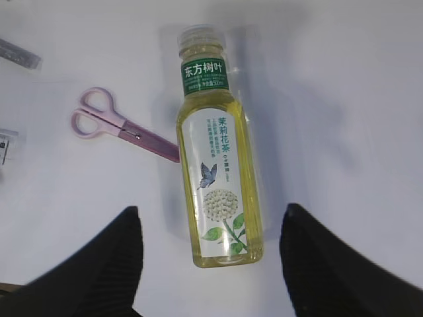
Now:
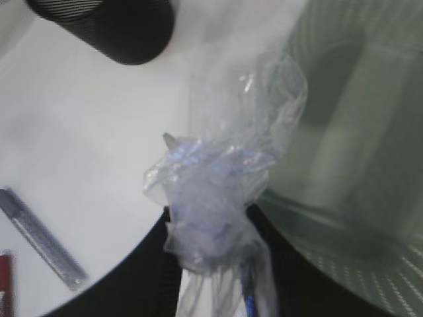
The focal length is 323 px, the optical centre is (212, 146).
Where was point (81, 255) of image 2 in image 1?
[21, 44]
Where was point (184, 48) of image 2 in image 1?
out of view
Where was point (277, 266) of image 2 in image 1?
on the gripper
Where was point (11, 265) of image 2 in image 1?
out of view
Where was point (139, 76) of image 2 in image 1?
out of view
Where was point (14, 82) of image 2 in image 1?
out of view
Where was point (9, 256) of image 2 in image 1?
out of view
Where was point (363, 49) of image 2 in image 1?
out of view
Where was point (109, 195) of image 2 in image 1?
out of view
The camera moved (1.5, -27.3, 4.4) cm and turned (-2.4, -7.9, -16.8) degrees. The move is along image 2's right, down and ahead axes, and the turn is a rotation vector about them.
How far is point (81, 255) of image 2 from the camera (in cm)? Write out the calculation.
Match in image 1: (21, 44)
Lens distortion: small
Without the rotation = (21, 44) rotated by (2.4, 7.9, 16.8) degrees = (110, -7)
Shift in y = -7 - 255 = -262 px
Pixels from centre = -7 - 146 = -153 px
Depth = (focal length * move down - pixels from centre * move ahead) / shift = (323 * (-27.3) - (-153) * 4.4) / (-262) = (-8817.9 - (-673.2)) / (-262) = -8144.7 / (-262) = 31.1 cm
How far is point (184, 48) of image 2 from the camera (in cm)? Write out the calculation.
Match in image 1: out of view, so can't triangulate
Estimated depth ≈ 30.3 cm
